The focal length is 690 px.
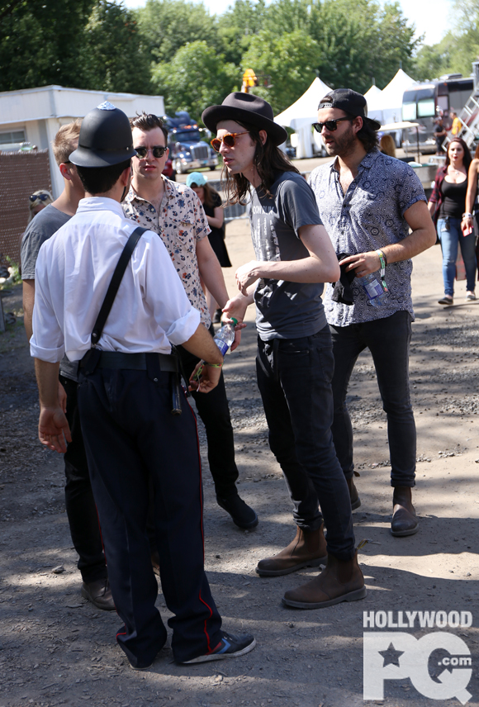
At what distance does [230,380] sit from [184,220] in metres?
3.38

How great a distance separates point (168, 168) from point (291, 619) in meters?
15.0

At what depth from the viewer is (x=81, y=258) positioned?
234 centimetres

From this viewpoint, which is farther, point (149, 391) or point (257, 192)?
point (257, 192)

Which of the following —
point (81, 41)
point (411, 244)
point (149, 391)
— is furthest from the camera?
point (81, 41)

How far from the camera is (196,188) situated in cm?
799

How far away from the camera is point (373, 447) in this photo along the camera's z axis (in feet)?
15.8

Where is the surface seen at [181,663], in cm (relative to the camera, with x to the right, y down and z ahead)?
(-22, 118, 261)

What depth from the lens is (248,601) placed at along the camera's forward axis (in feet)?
10.2

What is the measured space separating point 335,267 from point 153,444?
3.41 ft

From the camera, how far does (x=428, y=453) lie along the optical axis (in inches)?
181

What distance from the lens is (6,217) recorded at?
15.7 meters

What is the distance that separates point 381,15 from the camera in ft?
262

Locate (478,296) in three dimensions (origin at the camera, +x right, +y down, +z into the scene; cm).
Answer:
(312, -74, 895)

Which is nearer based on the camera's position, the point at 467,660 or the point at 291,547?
the point at 467,660

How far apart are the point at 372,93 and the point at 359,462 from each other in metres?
30.4

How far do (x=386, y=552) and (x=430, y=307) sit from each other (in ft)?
18.8

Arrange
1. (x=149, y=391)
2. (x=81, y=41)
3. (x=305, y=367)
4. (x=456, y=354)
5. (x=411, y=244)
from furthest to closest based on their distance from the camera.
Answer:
(x=81, y=41)
(x=456, y=354)
(x=411, y=244)
(x=305, y=367)
(x=149, y=391)

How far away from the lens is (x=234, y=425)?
18.3 ft

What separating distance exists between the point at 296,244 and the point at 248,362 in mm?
4469

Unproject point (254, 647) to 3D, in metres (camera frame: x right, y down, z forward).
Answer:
(0.06, 1.16, 2.71)

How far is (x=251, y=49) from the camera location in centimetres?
5231

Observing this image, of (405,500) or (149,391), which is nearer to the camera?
(149,391)
